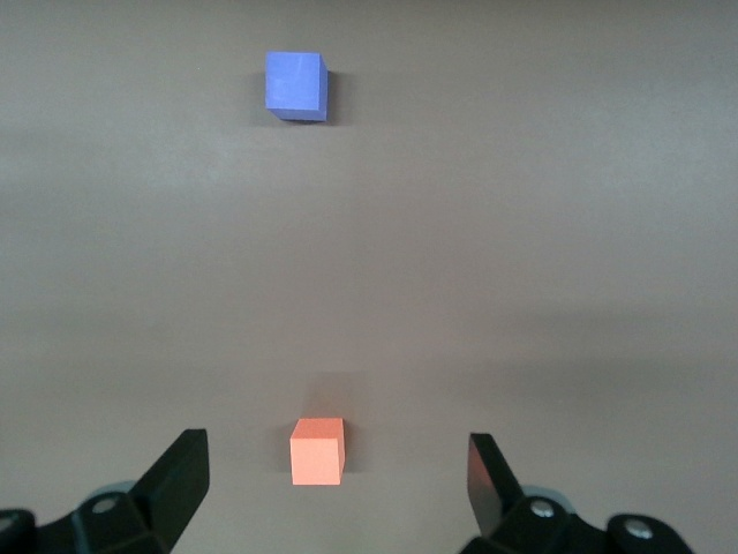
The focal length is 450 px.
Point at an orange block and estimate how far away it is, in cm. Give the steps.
Location: (316, 441)
Edges: (317, 418), (317, 484)
Apparent span = 484 - 418 = 66 px
Real span ≈ 8.1 cm
Depth = focal length × real span / apparent span = 450 × 8.1 / 66 = 55.2 cm
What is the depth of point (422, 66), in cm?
52.8
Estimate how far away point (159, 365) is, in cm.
59.6
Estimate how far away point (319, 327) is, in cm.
58.2
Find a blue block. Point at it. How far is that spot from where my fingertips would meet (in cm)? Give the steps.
Where the fingertips would meet: at (342, 441), depth ≈ 16.4 cm
Blue block: at (295, 95), depth ≈ 48.5 cm
Ahead = object depth - fingertip depth = 48.5 - 16.4 = 32.1 cm
Right of the fingertips ≈ -7.2 cm
Down from the fingertips ≈ -26.0 cm
Total distance = √(ahead² + right² + down²) = √(32.1² + (-7.2)² + (-26.0)²) = 41.9 cm
